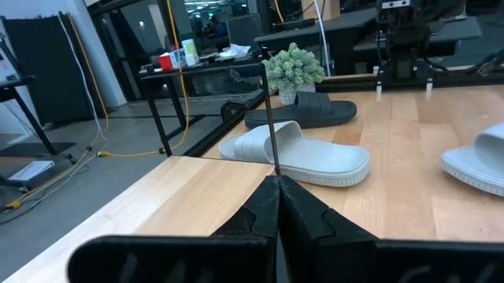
1. Taking min over x of the image's centre point and the pale grey slide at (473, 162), which would be picked, the object or the centre?
a) the centre
b) the object
a) the centre
2. If we cropped this photo down to only its left half, would the pale grey slide still be in it?
a) yes
b) no
b) no
